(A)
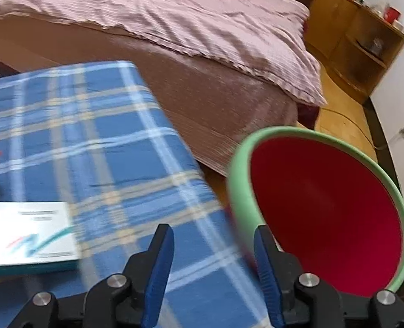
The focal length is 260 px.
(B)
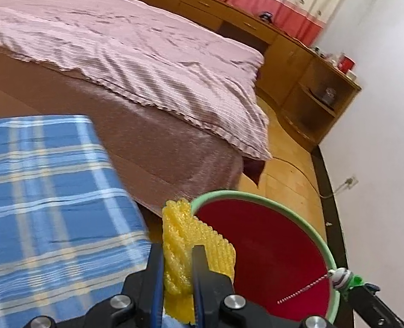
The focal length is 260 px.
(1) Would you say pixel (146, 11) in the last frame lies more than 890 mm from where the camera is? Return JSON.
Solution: {"estimate": true}
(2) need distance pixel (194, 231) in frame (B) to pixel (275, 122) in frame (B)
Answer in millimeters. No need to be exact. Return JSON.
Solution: {"estimate_mm": 2533}
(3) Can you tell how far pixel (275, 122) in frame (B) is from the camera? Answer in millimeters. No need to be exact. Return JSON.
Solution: {"estimate_mm": 2511}
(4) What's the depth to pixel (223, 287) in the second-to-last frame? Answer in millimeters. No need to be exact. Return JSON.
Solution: {"estimate_mm": 187}
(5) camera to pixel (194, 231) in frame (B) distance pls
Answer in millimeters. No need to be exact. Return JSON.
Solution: {"estimate_mm": 130}
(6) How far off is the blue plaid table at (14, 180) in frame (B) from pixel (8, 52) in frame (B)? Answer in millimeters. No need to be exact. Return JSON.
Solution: {"estimate_mm": 736}
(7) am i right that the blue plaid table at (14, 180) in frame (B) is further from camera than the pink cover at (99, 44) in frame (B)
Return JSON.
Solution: {"estimate": false}
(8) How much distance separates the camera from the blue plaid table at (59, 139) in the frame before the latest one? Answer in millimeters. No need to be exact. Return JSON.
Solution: {"estimate_mm": 240}
